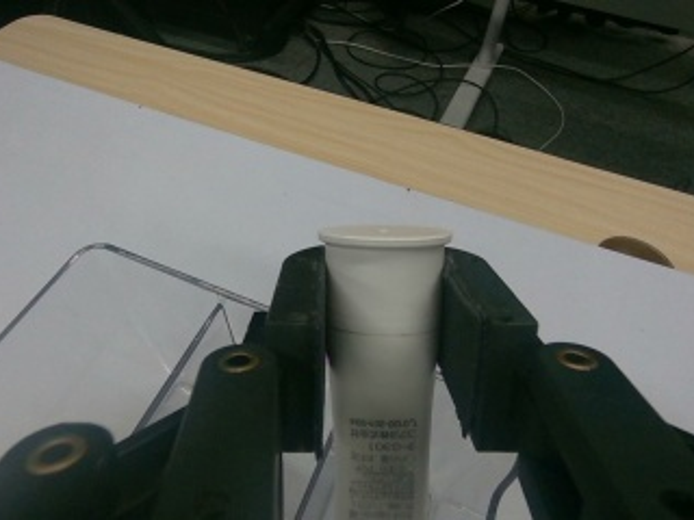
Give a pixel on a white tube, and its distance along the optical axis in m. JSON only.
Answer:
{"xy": [382, 358], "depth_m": 0.079}

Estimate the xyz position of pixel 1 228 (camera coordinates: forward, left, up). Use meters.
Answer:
(0.263, 0.196, 0.018)

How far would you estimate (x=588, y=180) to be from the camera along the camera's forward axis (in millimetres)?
333

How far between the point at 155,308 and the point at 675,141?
1577mm

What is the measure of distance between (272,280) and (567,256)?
0.164 metres

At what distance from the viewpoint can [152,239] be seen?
0.865 ft

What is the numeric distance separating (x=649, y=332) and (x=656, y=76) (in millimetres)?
1651

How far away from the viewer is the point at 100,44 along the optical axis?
410 mm

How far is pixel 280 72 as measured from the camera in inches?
57.23

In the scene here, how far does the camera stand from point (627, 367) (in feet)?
0.748

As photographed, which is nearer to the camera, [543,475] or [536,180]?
[543,475]

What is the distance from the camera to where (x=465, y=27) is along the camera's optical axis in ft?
5.403

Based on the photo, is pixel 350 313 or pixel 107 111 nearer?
pixel 350 313

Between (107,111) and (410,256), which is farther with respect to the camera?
(107,111)

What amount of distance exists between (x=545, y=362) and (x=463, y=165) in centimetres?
28.9

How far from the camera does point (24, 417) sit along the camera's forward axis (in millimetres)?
127

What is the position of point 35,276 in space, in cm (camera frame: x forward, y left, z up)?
(24.5, 16.5, -0.9)

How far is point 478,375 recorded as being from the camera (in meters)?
0.071
